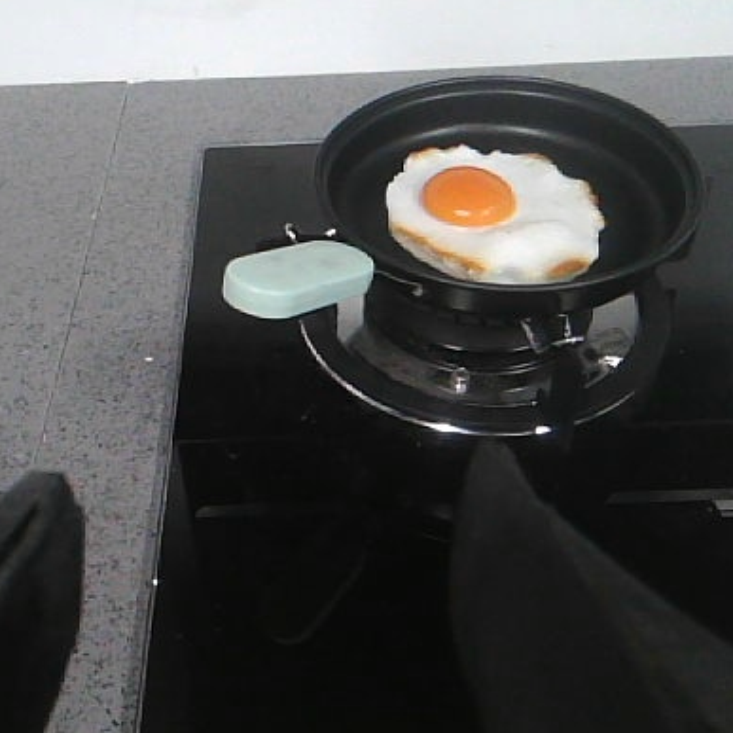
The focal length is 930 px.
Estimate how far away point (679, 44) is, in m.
0.656
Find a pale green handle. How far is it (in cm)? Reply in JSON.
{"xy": [283, 283], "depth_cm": 31.1}
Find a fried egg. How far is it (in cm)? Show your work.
Pixel: (499, 216)
Opposite edges: (388, 204), (600, 228)
Apparent span = sqrt((600 - 388)**2 + (228 - 204)**2) = 213 px
True span ~ 9.0 cm
Distance from the camera = focal length * true span / apparent span = 930 * 9.0 / 213 = 39.3 cm
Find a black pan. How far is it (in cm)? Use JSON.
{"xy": [608, 144], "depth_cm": 43.6}
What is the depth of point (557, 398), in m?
0.401
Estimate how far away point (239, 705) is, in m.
0.319
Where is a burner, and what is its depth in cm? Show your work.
Pixel: (444, 372)
Opposite edges: (320, 367), (661, 353)
Apparent span = sqrt((661 - 320)**2 + (367 - 353)**2) = 341 px
True span ~ 15.4 cm
Distance from the camera = focal length * true span / apparent span = 930 * 15.4 / 341 = 42.0 cm
